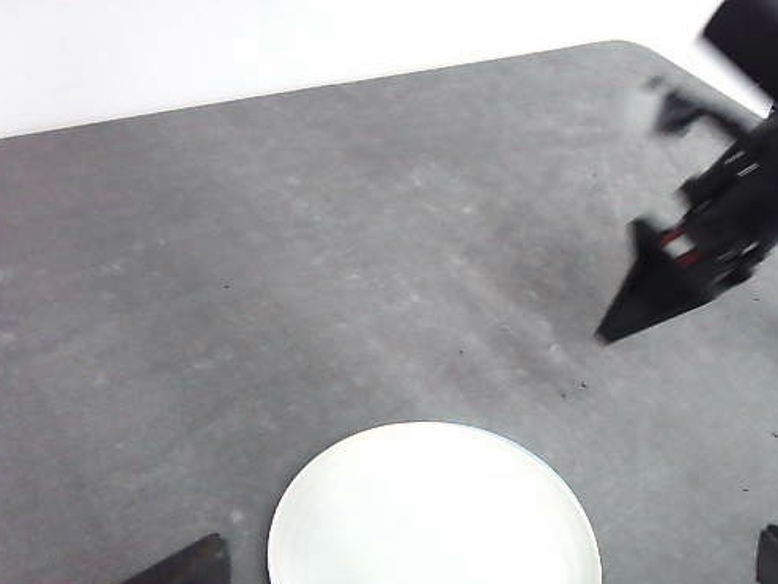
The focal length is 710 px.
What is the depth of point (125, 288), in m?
0.58
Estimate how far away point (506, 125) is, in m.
0.89
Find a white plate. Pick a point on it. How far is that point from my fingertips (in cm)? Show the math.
Where the fingertips would meet: pixel (502, 550), depth ≈ 12.3 cm
White plate: pixel (433, 562), depth ≈ 46.3 cm
Ahead = object depth - fingertip depth = 46.3 - 12.3 = 34.0 cm
Right of the fingertips ≈ -4.2 cm
Down from the fingertips ≈ 9.0 cm
Straight-line distance = √(ahead² + right² + down²) = √(34.0² + (-4.2)² + 9.0²) = 35.4 cm
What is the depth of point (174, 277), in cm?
59.5
